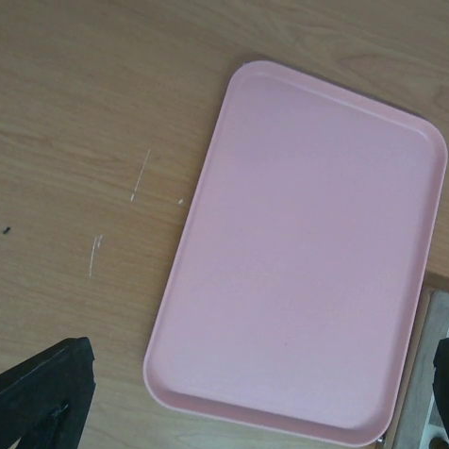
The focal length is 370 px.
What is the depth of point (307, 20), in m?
0.355
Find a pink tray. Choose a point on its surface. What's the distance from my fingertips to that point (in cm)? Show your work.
Where the fingertips would meet: pixel (264, 361), depth ≈ 9.5 cm
Pink tray: pixel (285, 320), depth ≈ 32.4 cm
Ahead = object depth - fingertip depth = 32.4 - 9.5 = 22.9 cm
Right of the fingertips ≈ 2.0 cm
Down from the fingertips ≈ 4.6 cm
Straight-line distance = √(ahead² + right² + down²) = √(22.9² + 2.0² + 4.6²) = 23.4 cm
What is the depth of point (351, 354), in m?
0.332
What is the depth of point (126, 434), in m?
0.293
